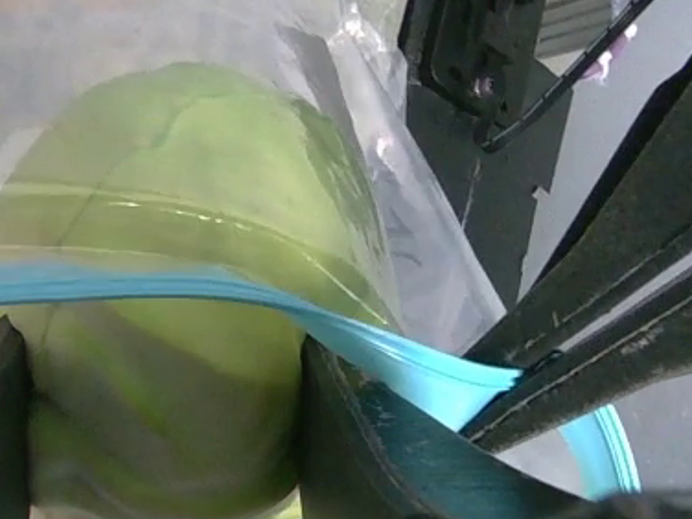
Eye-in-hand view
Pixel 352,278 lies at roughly 0.136 m from the camera.
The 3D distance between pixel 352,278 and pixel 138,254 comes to 0.037 m.
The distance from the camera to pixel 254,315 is 0.122 m.
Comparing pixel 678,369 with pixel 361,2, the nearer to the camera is pixel 678,369.
